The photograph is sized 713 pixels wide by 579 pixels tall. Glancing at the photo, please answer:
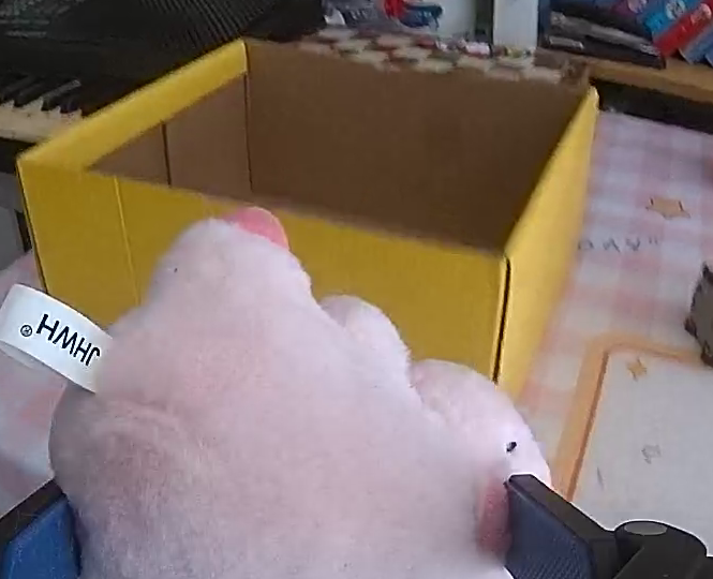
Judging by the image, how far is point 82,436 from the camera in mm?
114

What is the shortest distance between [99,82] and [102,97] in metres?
0.044

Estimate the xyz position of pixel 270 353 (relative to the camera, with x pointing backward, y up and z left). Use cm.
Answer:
(-12.0, -1.0, 1.3)

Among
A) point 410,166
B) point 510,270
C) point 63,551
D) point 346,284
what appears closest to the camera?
point 63,551

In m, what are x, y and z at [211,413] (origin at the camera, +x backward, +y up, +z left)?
(-0.115, -0.018, 0.021)

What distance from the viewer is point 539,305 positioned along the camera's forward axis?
0.389 metres

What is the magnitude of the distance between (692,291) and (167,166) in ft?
1.107

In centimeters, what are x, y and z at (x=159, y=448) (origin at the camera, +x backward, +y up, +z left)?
(-11.1, -2.3, 2.8)

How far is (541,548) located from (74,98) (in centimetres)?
71.0

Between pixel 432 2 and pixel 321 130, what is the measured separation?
0.385 meters

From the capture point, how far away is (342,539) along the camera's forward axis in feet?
0.378

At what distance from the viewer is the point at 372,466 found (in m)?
0.120

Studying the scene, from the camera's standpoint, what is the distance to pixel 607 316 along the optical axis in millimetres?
458

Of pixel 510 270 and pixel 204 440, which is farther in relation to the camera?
pixel 510 270

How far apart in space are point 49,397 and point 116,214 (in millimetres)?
112

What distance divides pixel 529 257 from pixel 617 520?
0.404 feet

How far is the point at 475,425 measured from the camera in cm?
13.4

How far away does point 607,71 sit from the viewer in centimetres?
74.5

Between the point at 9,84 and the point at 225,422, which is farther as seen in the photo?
the point at 9,84

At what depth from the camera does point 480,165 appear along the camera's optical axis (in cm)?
48.9

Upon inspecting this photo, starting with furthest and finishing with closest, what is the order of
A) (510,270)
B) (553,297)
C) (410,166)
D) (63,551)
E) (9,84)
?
(9,84) → (410,166) → (553,297) → (510,270) → (63,551)

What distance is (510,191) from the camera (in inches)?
19.25

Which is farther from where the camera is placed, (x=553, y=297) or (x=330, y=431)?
(x=553, y=297)
